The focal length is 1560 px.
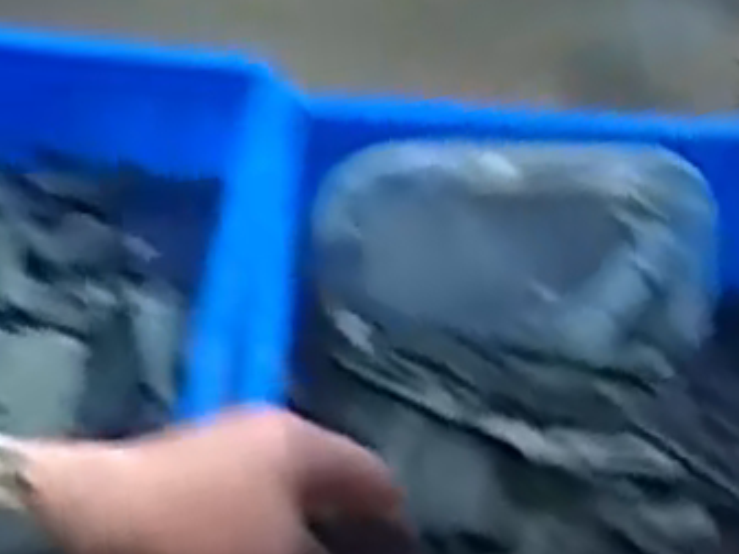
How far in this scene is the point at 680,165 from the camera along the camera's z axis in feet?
2.524

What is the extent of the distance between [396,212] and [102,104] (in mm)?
175

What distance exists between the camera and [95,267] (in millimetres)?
779

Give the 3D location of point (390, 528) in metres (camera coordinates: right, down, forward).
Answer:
(0.008, 0.089, 0.556)

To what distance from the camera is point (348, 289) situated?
793 millimetres

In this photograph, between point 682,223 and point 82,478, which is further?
point 682,223

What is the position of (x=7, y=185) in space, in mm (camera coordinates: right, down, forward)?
(-184, -47, 819)

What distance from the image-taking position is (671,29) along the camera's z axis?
2.140 m

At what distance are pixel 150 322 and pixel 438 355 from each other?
0.139 metres

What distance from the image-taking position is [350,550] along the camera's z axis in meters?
0.550

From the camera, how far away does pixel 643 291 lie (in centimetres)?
76.2

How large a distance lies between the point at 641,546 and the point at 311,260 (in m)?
0.221

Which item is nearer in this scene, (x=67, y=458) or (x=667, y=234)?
(x=67, y=458)

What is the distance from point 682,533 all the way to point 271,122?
31.3 cm

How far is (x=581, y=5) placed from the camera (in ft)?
7.095

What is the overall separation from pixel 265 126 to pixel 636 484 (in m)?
0.288

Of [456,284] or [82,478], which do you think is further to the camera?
[456,284]

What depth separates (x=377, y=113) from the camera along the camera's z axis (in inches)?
31.46

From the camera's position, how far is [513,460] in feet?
2.405

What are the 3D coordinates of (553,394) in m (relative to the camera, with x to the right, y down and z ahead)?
(0.087, 0.056, 0.741)

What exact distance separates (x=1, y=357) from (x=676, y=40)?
62.55 inches
